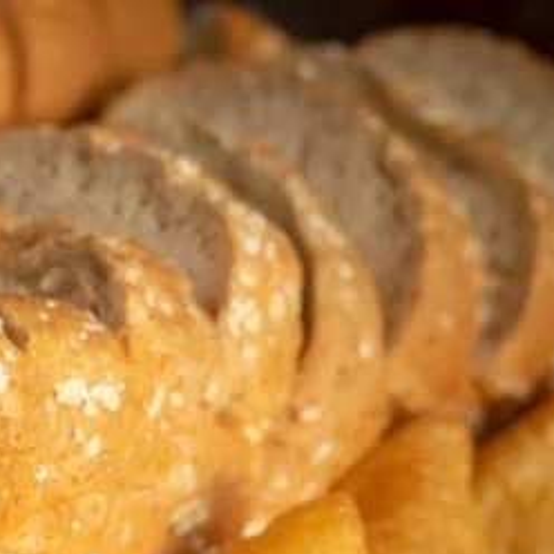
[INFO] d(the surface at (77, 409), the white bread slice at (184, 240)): 7.1 cm.
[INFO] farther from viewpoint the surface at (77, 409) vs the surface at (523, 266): The surface at (523, 266).
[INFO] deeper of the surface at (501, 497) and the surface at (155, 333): The surface at (501, 497).
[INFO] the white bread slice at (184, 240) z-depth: 42.0 cm.
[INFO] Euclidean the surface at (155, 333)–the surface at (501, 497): 10.4 cm.
